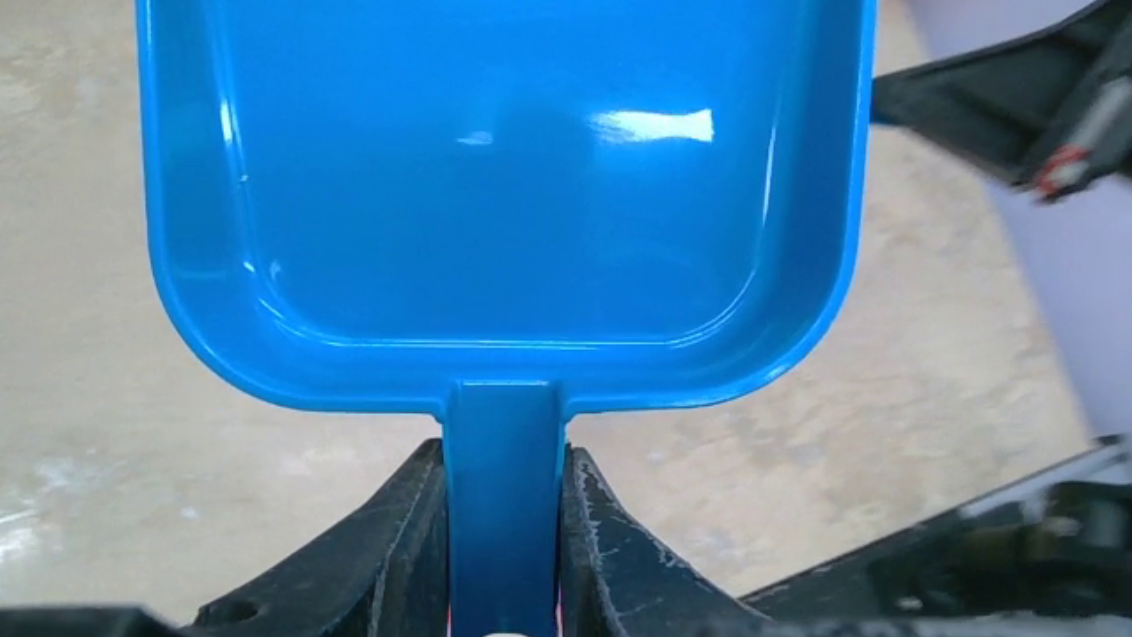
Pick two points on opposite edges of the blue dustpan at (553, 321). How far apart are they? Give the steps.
Physical size ≈ 10.9 cm
Opposite edges: (172, 321), (829, 321)
Size in the image = 829 - 172 = 657 px
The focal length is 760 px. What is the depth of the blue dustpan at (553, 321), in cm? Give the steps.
Distance from the camera = focal length * physical size / size in the image = 760 * 10.9 / 657 = 12.6 cm
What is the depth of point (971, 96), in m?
0.33
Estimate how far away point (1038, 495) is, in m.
0.69
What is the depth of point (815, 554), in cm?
56.8
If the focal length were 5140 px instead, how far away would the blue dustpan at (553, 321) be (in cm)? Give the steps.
Distance from the camera = focal length * physical size / size in the image = 5140 * 10.9 / 657 = 85.3 cm
